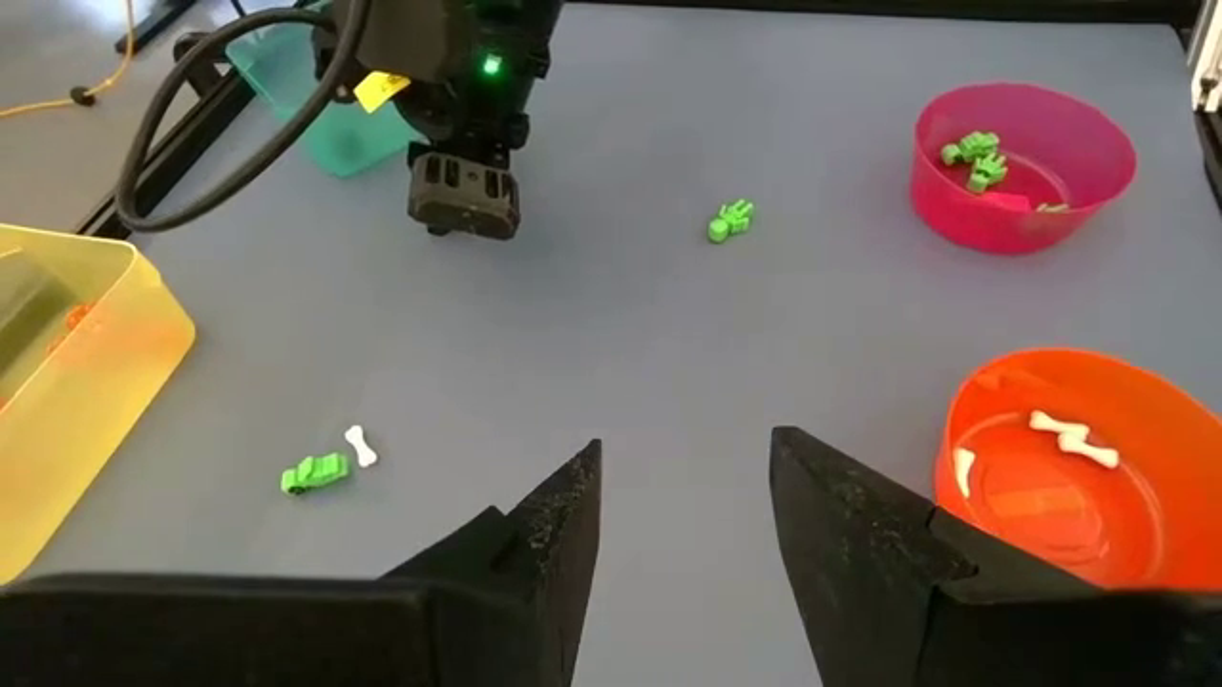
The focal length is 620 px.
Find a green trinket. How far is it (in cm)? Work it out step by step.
Location: (730, 222)
Endpoints: (709, 231), (753, 207)
Size in the image = √((753 - 709)² + (231 - 207)²) = 50 px
Actual size ≈ 3.3 cm
Depth = focal length · actual size / size in the image = 620 · 3.3 / 50 = 40.9 cm
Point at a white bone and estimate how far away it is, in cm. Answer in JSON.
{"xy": [359, 449], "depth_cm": 32.9}
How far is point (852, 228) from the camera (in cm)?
39.3
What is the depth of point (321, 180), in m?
0.465
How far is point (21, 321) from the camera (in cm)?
38.8
